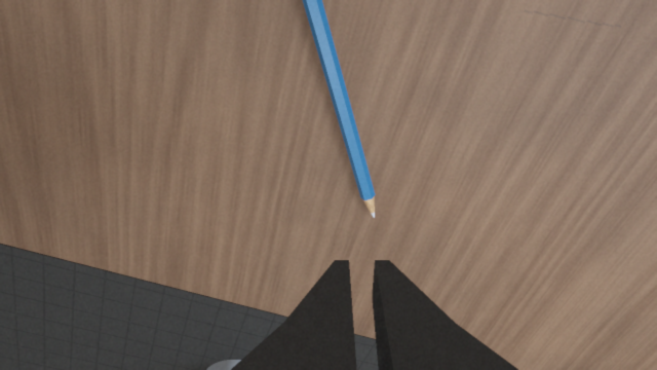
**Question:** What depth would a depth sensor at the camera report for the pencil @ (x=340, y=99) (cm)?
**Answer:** Approximately 17.1 cm

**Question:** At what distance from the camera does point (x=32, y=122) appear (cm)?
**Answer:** Approximately 18.6 cm

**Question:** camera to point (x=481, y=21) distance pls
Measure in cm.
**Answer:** Approximately 16.0 cm

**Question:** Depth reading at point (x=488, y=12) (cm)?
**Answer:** Approximately 15.8 cm

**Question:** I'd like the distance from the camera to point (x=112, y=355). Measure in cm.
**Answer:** Approximately 27.3 cm

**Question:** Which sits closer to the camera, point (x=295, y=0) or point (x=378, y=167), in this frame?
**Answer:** Point (x=295, y=0)

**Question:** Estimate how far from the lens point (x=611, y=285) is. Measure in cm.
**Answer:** Approximately 23.2 cm

